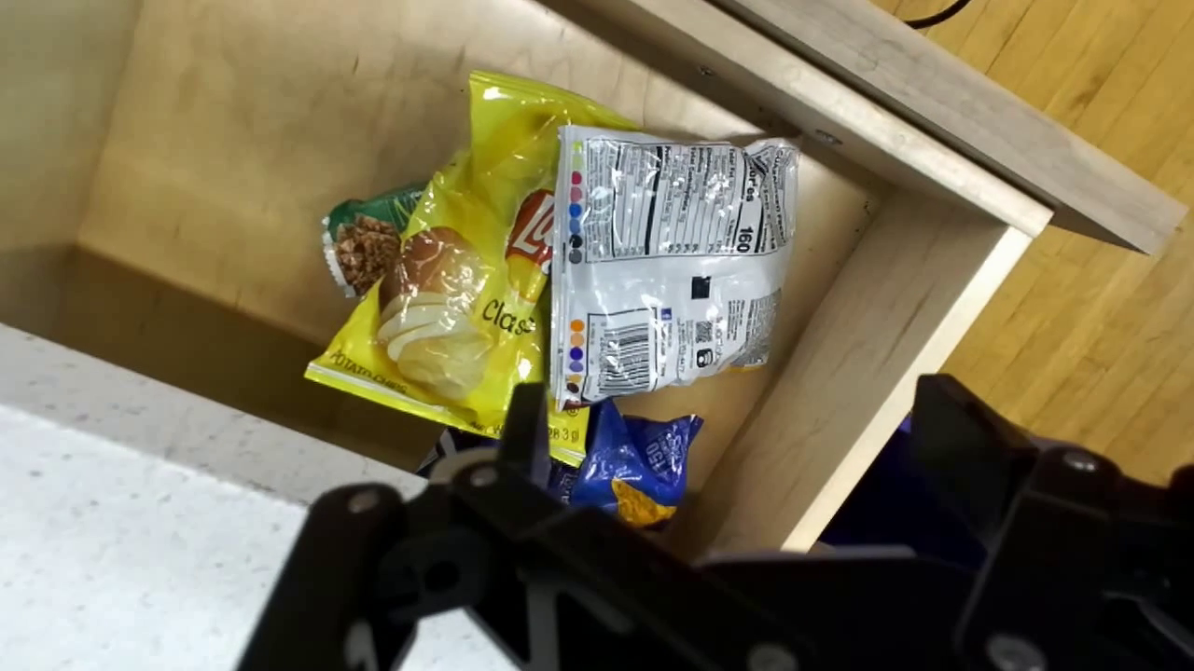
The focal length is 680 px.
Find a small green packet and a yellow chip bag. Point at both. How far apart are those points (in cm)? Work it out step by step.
Small green packet: at (362, 222), depth ≈ 31.3 cm
Yellow chip bag: at (437, 346), depth ≈ 28.5 cm
Gap across the image ≈ 7.0 cm
Depth gap = 31.3 - 28.5 = 2.8 cm
Straight-line distance = √(gap across the image² + depth gap²) = √(7.0² + 2.8²) = 7.5 cm
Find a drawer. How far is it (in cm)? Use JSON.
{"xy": [217, 115], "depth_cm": 31.2}
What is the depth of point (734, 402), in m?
0.380
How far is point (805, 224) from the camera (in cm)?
35.3
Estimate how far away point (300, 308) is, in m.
0.345
